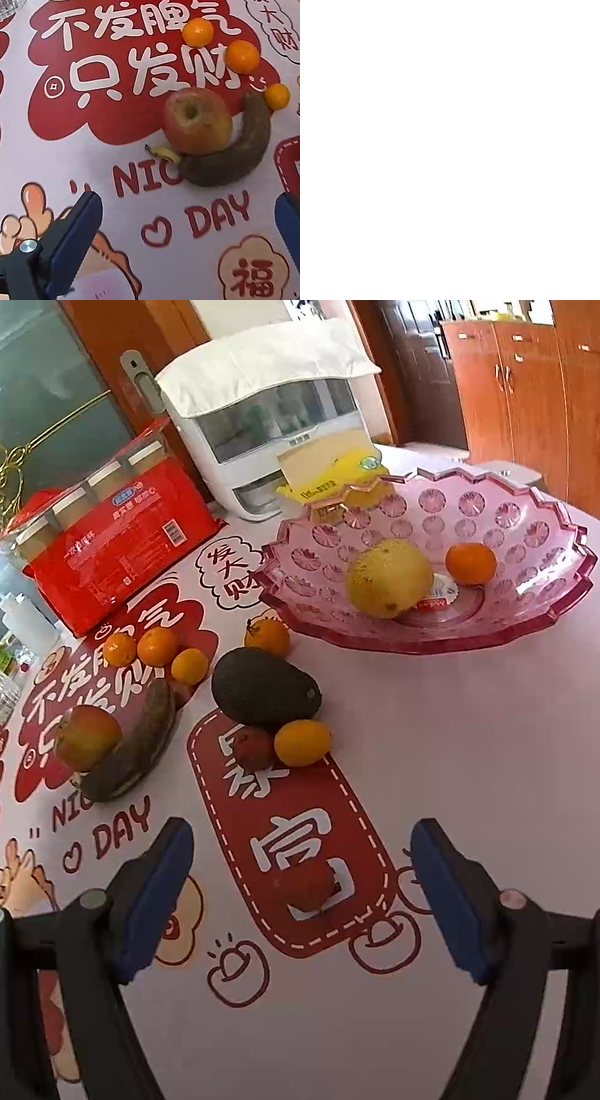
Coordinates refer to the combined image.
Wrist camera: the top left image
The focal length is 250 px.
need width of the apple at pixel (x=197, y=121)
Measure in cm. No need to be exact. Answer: 6 centimetres.
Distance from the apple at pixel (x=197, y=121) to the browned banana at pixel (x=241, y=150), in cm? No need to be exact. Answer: 6 centimetres.
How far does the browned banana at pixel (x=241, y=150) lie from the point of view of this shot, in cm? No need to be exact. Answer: 25 centimetres.
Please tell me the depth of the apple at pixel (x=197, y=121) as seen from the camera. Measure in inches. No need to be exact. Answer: 9 inches.
